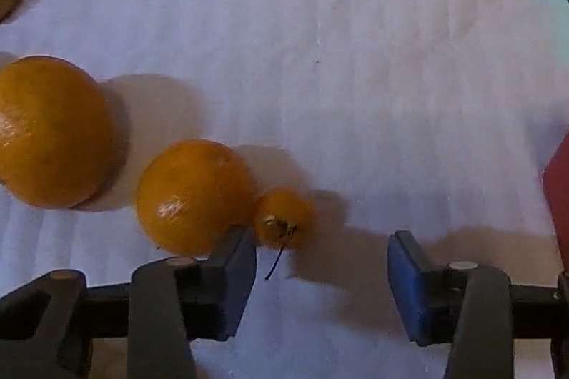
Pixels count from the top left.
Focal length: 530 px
Hauling the mid-size orange at x=194, y=196 over to the tiny orange at x=284, y=215, which side of the mid-size orange at x=194, y=196 is the trailing side, left or right? Answer: Left.
If a wiper moved leftward across the whole photo, which would it pass later, the mid-size orange at x=194, y=196 or the tiny orange at x=284, y=215? Answer: The mid-size orange.
